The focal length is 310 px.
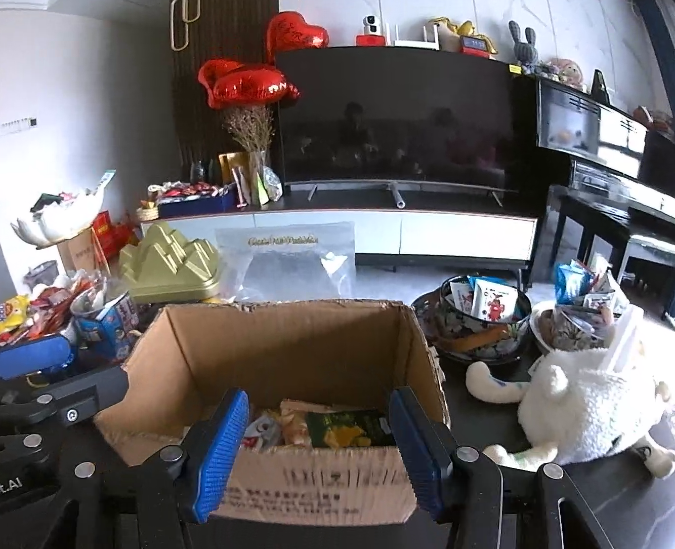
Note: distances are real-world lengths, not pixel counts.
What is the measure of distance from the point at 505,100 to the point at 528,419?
156.9 cm

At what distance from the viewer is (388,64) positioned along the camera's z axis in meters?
1.23

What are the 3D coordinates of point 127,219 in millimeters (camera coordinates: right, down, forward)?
(-1919, -568, 2379)

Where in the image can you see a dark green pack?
(347, 428)

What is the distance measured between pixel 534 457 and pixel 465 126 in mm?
1517

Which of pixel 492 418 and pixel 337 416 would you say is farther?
pixel 492 418

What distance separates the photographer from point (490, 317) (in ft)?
1.30

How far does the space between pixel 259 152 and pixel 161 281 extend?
3.921ft

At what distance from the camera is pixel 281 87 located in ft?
3.79

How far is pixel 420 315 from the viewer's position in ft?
1.64

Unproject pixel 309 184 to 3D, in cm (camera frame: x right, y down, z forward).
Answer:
(-13.9, -47.3, 157.8)

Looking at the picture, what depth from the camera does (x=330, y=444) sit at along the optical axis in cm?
26.2

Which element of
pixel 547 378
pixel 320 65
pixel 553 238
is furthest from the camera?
pixel 553 238

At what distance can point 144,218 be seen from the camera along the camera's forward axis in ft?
4.42

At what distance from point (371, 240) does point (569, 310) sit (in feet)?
3.34

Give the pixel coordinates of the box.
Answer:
(314, 350)

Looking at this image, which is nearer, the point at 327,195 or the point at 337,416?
the point at 337,416

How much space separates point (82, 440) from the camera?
264 mm

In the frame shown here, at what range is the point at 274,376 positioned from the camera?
0.31 meters
